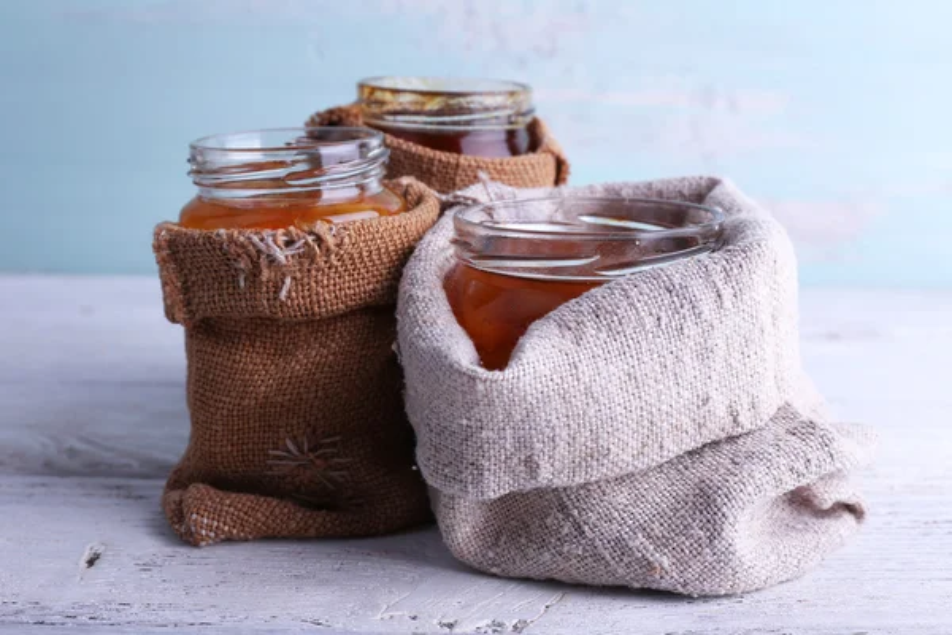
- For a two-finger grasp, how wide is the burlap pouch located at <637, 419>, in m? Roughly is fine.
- 0.12 meters
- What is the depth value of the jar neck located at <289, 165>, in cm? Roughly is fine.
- 55 centimeters
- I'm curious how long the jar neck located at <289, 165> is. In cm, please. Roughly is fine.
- 6 centimeters
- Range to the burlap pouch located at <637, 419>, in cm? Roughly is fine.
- 50 centimeters
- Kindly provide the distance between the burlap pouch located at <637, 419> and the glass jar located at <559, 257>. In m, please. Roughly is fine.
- 0.06 meters
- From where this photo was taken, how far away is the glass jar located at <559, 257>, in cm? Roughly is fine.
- 52 centimeters
